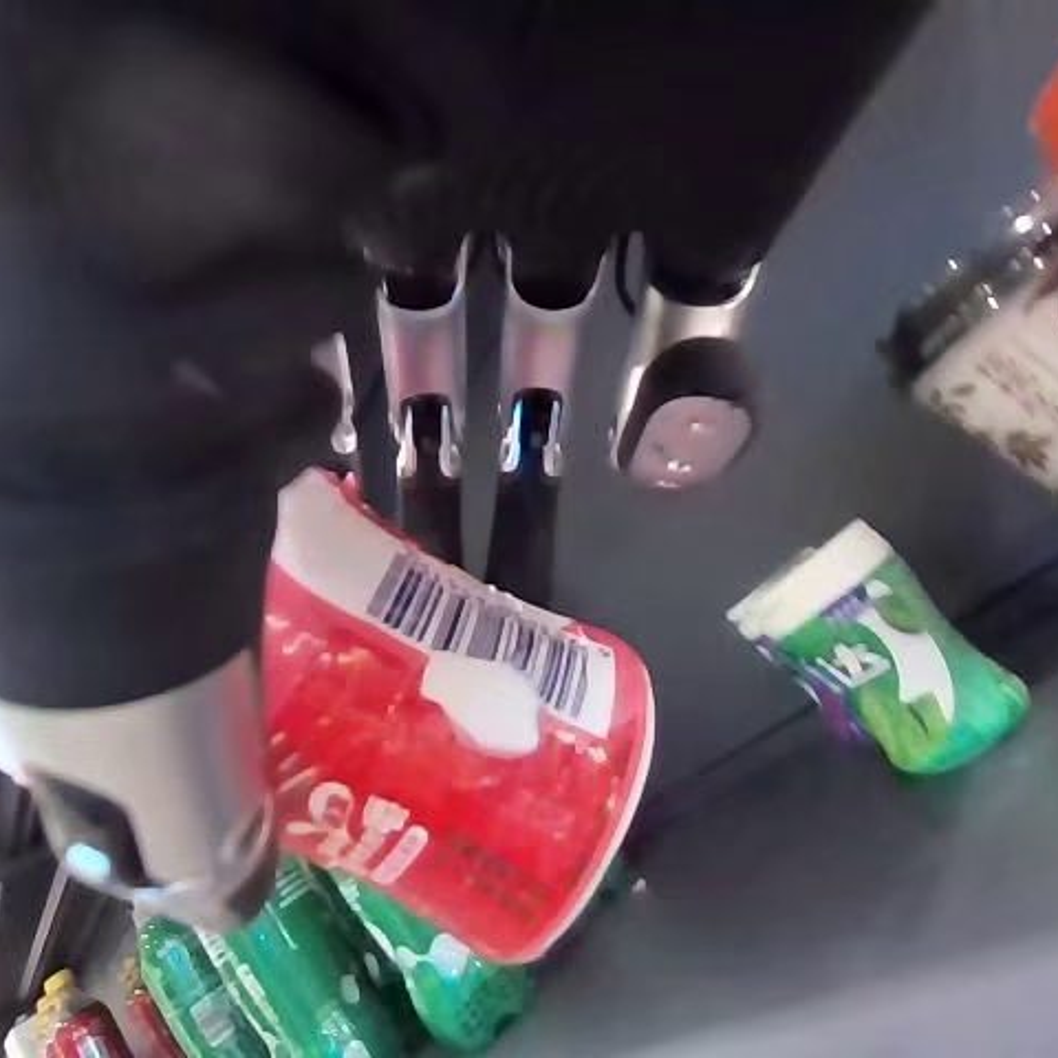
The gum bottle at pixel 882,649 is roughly 6.4 cm across.
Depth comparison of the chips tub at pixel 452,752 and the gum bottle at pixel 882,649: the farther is the gum bottle.
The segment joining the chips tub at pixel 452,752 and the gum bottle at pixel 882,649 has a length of 25.7 cm.
